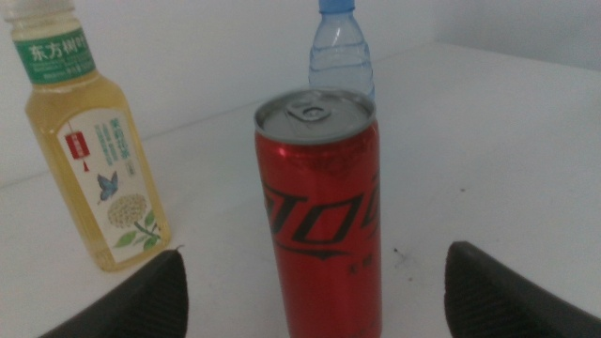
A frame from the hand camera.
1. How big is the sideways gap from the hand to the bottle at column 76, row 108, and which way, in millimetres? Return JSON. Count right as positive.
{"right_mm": -145}
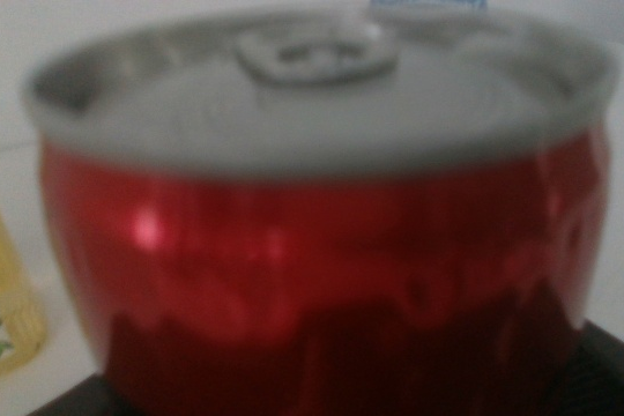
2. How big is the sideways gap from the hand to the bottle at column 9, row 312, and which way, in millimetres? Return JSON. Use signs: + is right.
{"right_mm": -131}
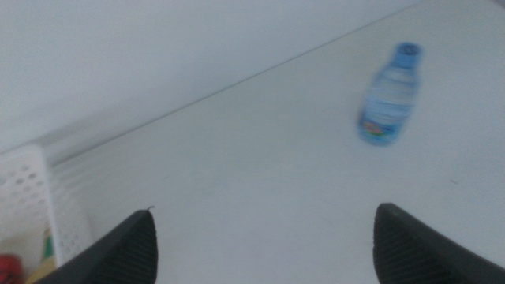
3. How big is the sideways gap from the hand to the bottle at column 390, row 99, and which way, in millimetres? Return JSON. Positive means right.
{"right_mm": 168}
